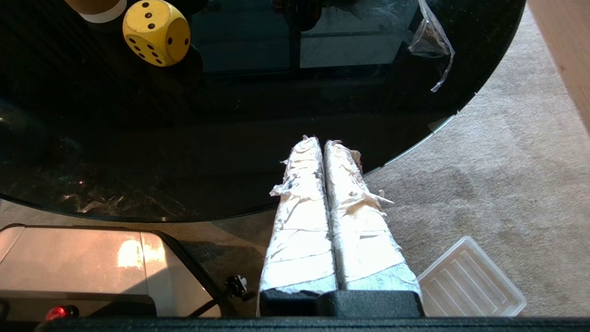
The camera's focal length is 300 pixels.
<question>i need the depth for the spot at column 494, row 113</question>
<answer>Approximately 79 centimetres</answer>
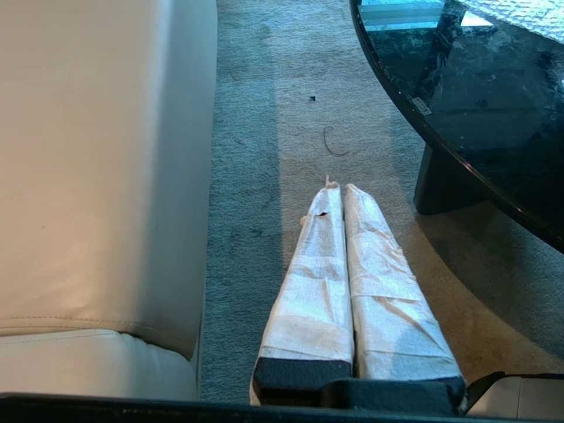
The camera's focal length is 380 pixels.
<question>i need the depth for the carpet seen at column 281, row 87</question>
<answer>Approximately 103 centimetres</answer>
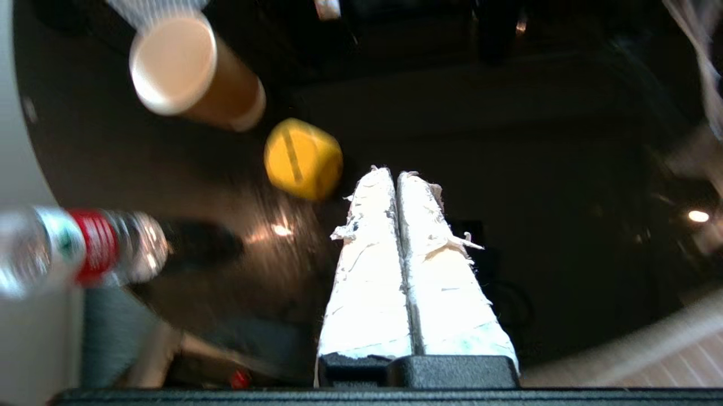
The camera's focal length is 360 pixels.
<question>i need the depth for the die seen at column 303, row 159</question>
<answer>Approximately 31 centimetres</answer>
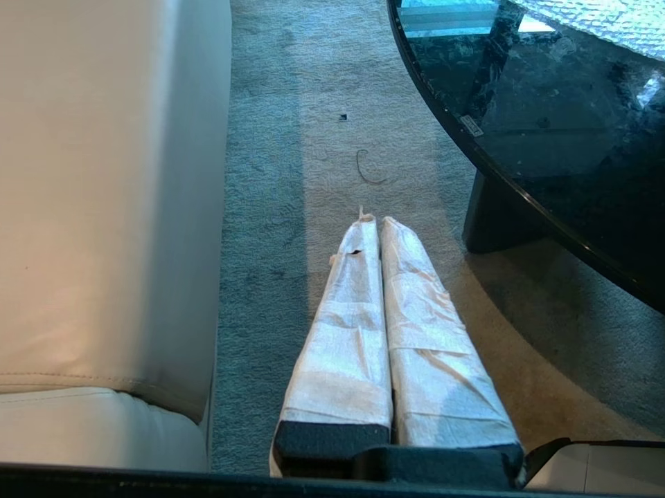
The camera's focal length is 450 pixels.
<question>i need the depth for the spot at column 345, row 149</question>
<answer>Approximately 96 centimetres</answer>
